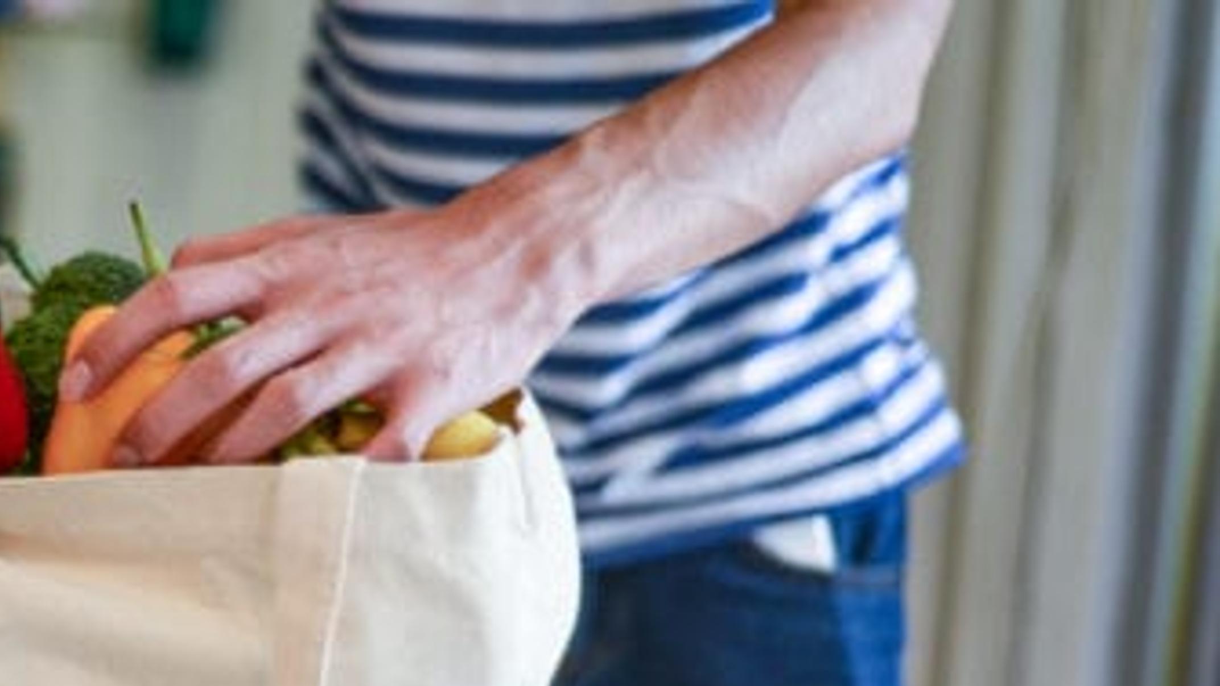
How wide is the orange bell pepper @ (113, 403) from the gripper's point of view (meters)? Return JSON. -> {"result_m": 0.078}
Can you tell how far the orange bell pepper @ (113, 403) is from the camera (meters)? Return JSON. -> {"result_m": 1.944}
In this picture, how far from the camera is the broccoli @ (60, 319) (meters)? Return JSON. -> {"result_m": 2.026}
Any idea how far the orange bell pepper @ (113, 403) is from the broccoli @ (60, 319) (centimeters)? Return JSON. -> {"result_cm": 9.4}
